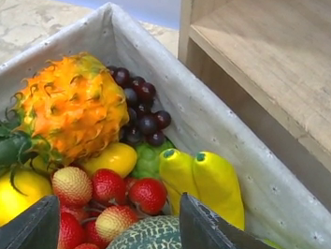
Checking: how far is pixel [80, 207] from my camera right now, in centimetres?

33.3 centimetres

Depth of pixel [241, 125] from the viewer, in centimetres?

31.8 centimetres

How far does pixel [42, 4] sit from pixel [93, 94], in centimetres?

41.6 centimetres

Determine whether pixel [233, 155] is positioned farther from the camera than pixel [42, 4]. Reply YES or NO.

NO

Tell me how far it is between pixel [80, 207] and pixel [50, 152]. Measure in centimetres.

5.9 centimetres

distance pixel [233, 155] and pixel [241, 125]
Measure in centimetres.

3.7 centimetres

